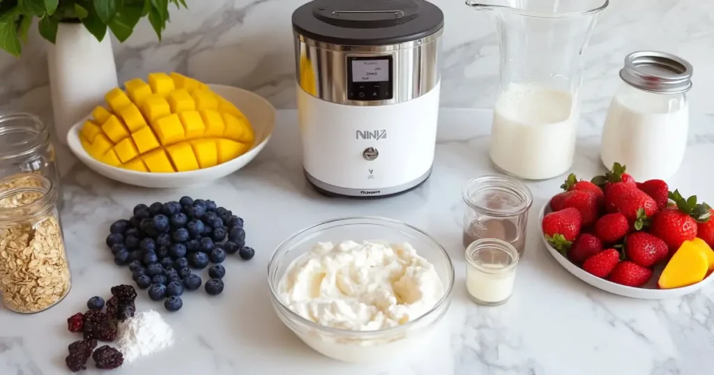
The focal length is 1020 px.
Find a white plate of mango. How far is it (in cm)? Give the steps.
Position in the image: (173, 132)
Edge pixels: (67, 141), (274, 123)
Apparent span = √((274 - 67)² + (141 - 123)²) = 208 px
Actual span ≈ 23.9 cm
Distance = focal length · actual span / apparent span = 1020 · 23.9 / 208 = 117.2 cm
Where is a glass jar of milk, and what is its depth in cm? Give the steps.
Position in the image: (649, 116)
Edge pixels: (637, 179), (660, 52)
Apparent span = √((660 - 637)² + (179 - 52)²) = 129 px
Actual span ≈ 14.7 cm
Distance = focal length · actual span / apparent span = 1020 · 14.7 / 129 = 116.2 cm
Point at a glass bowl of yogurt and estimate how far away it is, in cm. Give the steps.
Position in the image: (360, 287)
Edge pixels: (268, 281), (450, 291)
Apparent span = √((450 - 268)² + (291 - 281)²) = 182 px
Actual span ≈ 17.7 cm
Distance = focal length · actual span / apparent span = 1020 · 17.7 / 182 = 99.2 cm
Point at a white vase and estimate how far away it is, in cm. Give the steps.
Position in the image: (79, 75)
Edge pixels: (65, 143), (83, 25)
Apparent span = √((83 - 65)² + (143 - 25)²) = 119 px
Actual span ≈ 14.4 cm
Distance = focal length · actual span / apparent span = 1020 · 14.4 / 119 = 123.4 cm
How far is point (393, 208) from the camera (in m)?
1.16
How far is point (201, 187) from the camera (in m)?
1.20
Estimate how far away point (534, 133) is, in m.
1.16
